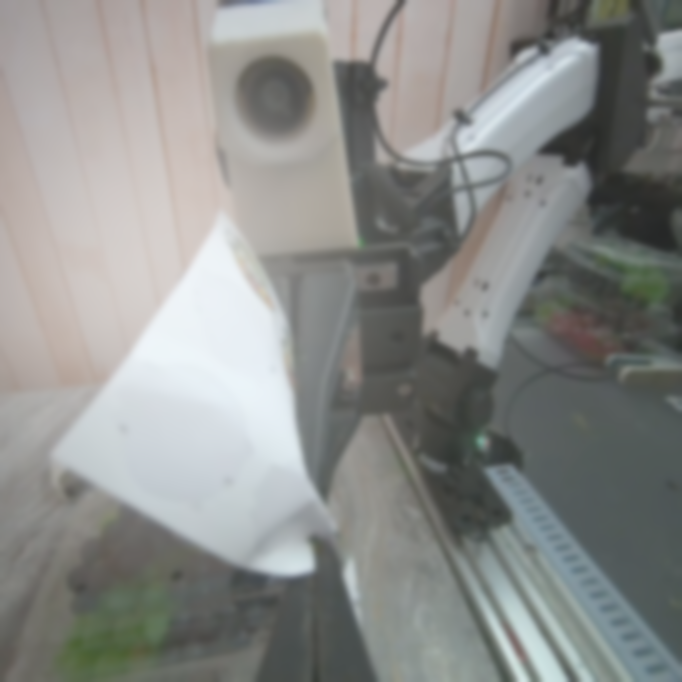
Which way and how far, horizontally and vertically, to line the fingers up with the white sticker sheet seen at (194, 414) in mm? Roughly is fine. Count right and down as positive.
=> [-19, -52]
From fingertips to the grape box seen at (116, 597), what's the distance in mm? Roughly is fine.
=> 256
